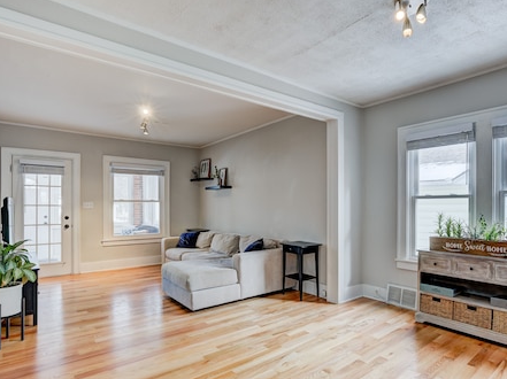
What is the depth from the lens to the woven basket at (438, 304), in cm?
327.1
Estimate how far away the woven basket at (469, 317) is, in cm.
302.3
